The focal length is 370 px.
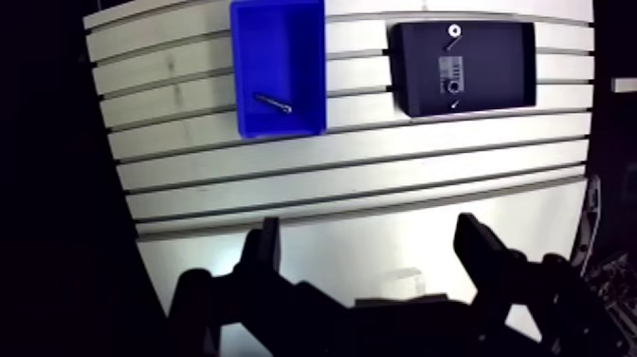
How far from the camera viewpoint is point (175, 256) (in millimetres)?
542

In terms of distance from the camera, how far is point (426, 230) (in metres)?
0.545

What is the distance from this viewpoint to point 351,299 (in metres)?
0.588

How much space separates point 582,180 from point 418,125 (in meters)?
0.361

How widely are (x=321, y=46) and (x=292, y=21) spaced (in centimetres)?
8.0

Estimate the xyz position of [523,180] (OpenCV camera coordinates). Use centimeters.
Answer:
(36.8, -0.2, 53.3)

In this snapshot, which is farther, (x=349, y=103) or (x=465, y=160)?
(x=465, y=160)

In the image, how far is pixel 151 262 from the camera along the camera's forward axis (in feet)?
1.787

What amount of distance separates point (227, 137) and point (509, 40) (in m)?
0.430

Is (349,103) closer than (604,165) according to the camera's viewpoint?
Yes

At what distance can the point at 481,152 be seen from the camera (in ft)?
1.671

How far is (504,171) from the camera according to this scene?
522 millimetres

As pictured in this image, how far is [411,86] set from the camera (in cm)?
43.9

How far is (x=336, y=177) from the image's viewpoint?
0.514 m

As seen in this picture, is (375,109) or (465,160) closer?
(375,109)

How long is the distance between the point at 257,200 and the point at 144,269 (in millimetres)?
238

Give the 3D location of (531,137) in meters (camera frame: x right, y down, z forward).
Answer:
(0.365, -0.073, 0.502)

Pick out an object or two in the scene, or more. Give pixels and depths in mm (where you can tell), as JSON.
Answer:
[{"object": "desk", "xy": [360, 180], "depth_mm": 518}, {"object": "black tray", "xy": [492, 67], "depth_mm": 453}, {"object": "blue bin", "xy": [248, 48]}]
